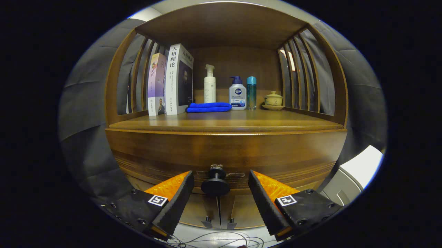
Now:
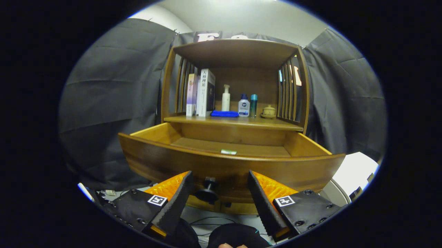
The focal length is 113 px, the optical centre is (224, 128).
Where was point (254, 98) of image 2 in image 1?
[252, 82]
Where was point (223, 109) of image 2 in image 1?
[206, 100]
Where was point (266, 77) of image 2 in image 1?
[264, 58]
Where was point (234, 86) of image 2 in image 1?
[220, 69]
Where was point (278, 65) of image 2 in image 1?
[279, 42]
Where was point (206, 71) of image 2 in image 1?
[177, 46]
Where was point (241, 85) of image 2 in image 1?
[231, 67]
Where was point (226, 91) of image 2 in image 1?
[209, 74]
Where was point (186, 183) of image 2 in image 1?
on the gripper
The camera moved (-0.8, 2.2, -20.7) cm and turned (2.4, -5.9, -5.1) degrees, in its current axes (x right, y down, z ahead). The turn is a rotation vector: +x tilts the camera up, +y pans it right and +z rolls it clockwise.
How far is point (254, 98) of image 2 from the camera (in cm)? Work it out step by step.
Match in image 1: (252, 82)
Lens distortion: too large to triangulate
Estimated depth ≈ 54.8 cm
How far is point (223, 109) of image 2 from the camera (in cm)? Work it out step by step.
Match in image 1: (206, 100)
Lens distortion: too large to triangulate
Estimated depth ≈ 58.5 cm
